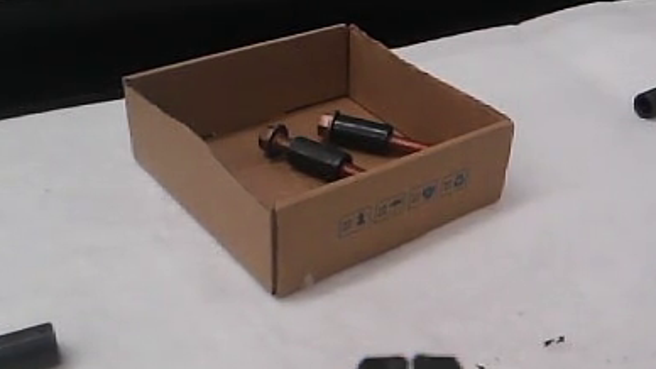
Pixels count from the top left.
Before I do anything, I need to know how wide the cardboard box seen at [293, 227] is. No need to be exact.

18 centimetres.

